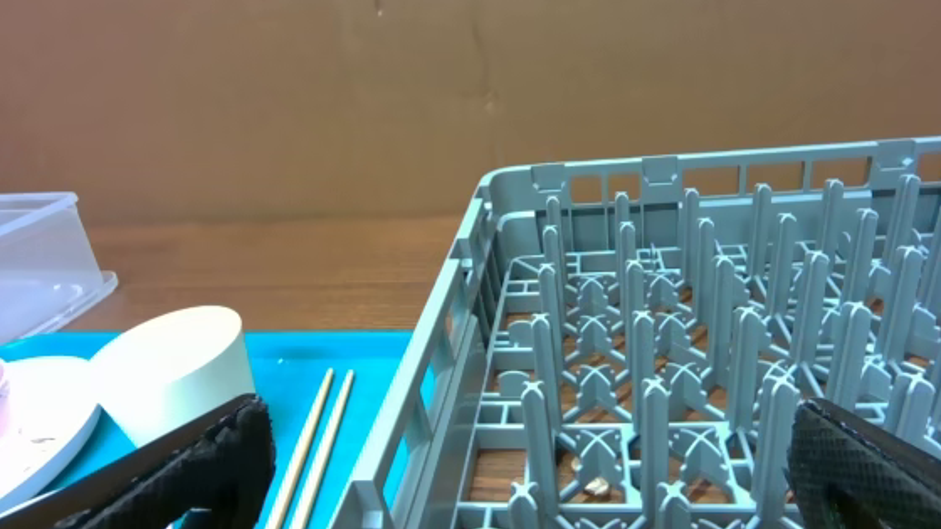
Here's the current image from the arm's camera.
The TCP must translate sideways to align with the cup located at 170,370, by 192 millimeters left.
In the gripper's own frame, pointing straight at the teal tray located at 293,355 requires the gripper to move down.
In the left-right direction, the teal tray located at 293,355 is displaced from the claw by 189 millimeters left.
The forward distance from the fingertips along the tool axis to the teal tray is 275 millimeters.
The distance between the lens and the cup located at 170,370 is 287 millimeters.
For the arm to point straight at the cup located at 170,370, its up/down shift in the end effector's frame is 118 millimeters down.
